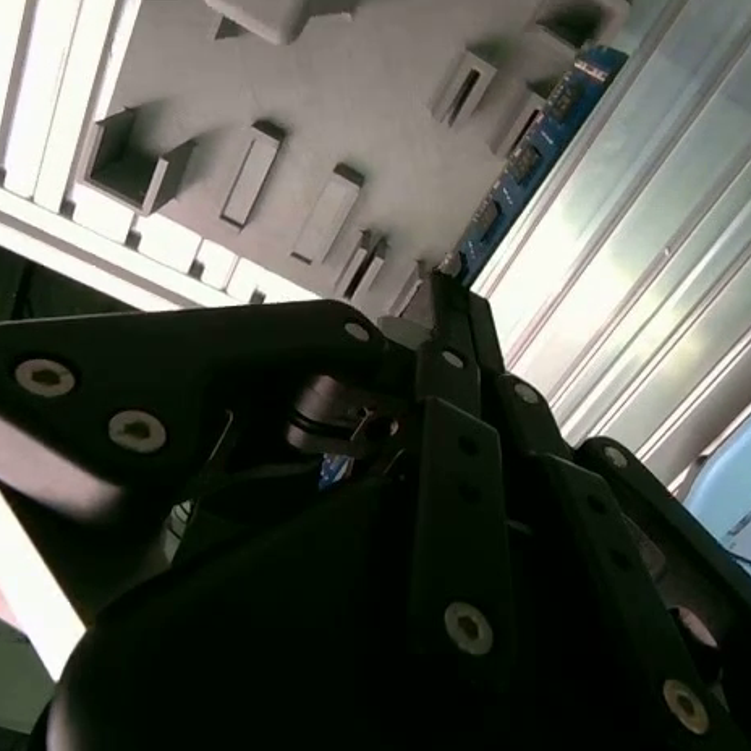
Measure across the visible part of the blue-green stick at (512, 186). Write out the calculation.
Real size ≈ 6.8 cm
Edge pixels: (455, 271), (609, 46)
Size in the image = √((609 − 455)² + (271 − 46)²) = 273 px
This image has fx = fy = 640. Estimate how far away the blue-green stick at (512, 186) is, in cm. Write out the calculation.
Depth = focal length × real size / size in the image = 640 × 6.8 / 273 = 15.9 cm
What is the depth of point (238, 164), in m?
0.34
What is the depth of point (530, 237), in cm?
36.8
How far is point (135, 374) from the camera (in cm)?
8.2
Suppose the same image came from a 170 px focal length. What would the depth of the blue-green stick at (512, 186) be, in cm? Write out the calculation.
Depth = focal length × real size / size in the image = 170 × 6.8 / 273 = 4.2 cm
